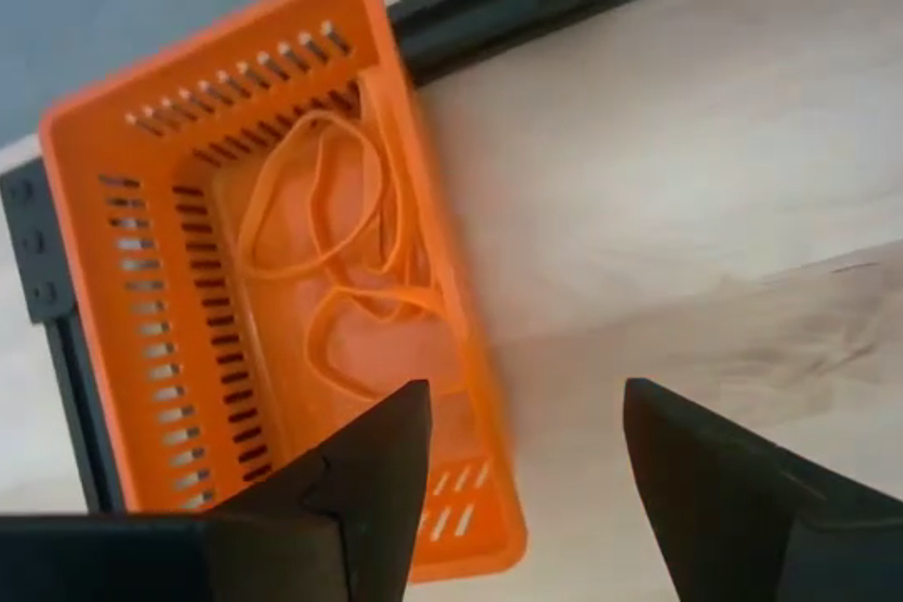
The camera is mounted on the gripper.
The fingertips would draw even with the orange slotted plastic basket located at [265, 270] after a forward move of 99 millimetres.
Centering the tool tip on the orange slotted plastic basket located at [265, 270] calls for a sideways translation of 93 millimetres left.
